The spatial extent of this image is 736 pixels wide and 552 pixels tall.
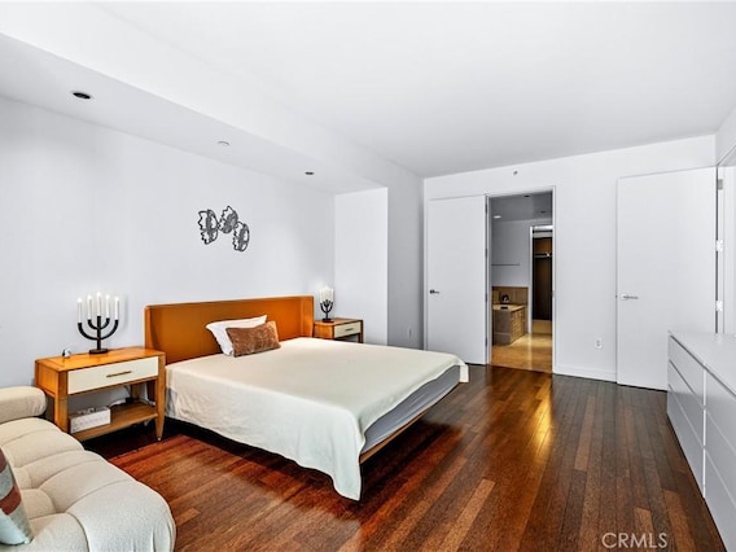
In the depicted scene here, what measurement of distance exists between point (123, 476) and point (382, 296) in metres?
3.58

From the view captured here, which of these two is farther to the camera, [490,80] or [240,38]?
[490,80]

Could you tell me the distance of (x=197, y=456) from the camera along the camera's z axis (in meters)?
2.63

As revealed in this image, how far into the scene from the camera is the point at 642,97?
311 centimetres

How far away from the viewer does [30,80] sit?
7.27ft

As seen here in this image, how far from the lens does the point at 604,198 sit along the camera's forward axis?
447 centimetres

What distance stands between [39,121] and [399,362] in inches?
120

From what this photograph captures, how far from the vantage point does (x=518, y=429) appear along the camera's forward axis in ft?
10.0

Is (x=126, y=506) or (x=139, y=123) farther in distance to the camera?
(x=139, y=123)

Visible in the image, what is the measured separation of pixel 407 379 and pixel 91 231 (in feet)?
8.38

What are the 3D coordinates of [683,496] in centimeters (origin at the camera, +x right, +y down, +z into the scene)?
(173, 121, 214)

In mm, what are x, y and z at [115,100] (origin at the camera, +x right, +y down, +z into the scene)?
(-1597, -1113, 2453)

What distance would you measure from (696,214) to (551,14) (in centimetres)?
298

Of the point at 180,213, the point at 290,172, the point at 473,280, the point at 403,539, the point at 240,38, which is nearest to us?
the point at 403,539

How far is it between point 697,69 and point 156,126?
3858 mm

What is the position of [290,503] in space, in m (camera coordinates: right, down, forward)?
(-0.42, 1.23, 2.10)

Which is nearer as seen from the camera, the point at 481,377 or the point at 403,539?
the point at 403,539

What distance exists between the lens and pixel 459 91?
3000mm

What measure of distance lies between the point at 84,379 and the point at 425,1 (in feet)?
9.79

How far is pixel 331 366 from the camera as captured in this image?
118 inches

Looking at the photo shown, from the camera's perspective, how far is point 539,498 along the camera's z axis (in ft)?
7.00

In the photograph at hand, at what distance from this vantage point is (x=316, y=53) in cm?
250

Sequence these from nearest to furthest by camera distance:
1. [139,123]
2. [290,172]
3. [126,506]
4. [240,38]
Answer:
[126,506] < [240,38] < [139,123] < [290,172]
